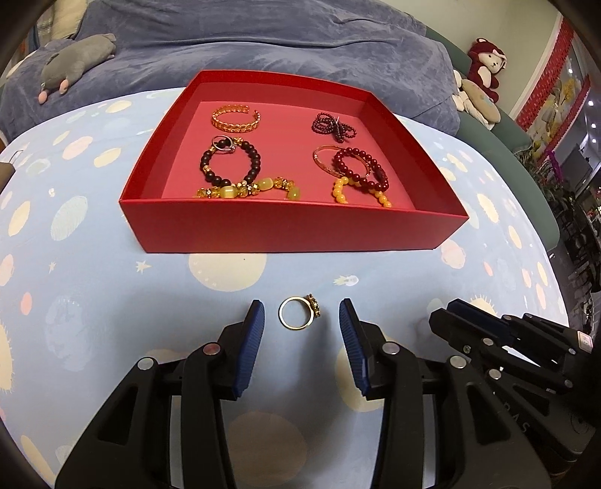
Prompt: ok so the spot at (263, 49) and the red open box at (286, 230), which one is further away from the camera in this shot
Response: The spot at (263, 49)

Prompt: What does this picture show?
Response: Black gripper fingers are on either side of a small ring on a patterned blue tablecloth, with a red box of bracelets behind it.

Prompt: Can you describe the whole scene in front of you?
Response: A table covered with a light blue patterned cloth holds an open red box with several bracelets in it, and a ring lies in front of the box between black gripper fingers. Behind the table is a sofa draped with a grey-blue cover, with a grey plush toy on the left and more soft toys on the right. Another black gripper is partly visible at the right.

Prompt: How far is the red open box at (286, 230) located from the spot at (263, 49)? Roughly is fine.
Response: 89cm

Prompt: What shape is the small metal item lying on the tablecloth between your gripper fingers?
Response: A round ring

